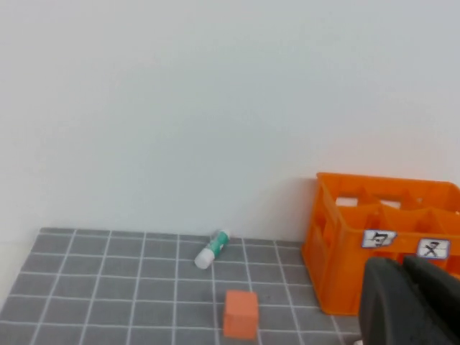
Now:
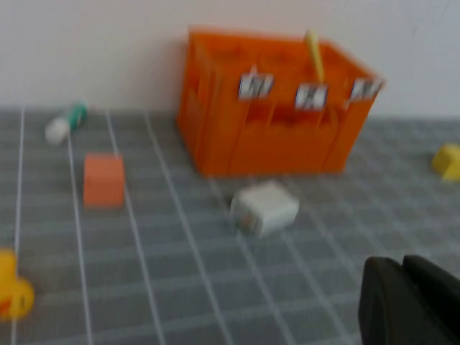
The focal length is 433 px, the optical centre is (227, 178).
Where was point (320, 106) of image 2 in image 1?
[443, 258]
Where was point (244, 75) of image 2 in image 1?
[367, 229]
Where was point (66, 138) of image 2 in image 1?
[210, 265]
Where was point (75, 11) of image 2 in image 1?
[225, 164]
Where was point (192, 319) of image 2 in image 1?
out of view
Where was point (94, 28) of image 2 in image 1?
[238, 175]
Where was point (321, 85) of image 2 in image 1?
[443, 241]
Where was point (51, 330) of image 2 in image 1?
out of view
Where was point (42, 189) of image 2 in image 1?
[191, 316]
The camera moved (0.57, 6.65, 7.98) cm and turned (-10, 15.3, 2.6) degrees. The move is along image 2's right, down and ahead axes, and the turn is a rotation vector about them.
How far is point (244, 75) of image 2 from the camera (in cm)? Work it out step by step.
Same point in image 1: (367, 229)
Lens distortion: small
Corrected for the turn = (367, 229) rotated by (10, -15.3, -2.6) degrees = (247, 149)
Parallax in y = 149 - 75 = 74 px
Pixels from centre = 149 - 178 = -29 px
Depth = (focal length × move down - pixels from centre × move ahead) / parallax = (433 × 6.65 - (-29) × 7.98) / 74 = (2879.45 - (-231.42)) / 74 = 3110.87 / 74 = 42.0 cm
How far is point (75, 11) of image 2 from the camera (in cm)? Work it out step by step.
Same point in image 1: (225, 164)
Lens distortion: small
Corrected for the turn = (225, 164) rotated by (10, -15.3, -2.6) degrees = (102, 87)
Parallax in y = 87 - 11 = 76 px
Pixels from centre = 87 - 178 = -91 px
Depth = (focal length × move down - pixels from centre × move ahead) / parallax = (433 × 6.65 - (-91) × 7.98) / 76 = (2879.45 - (-726.18)) / 76 = 3605.63 / 76 = 47.4 cm
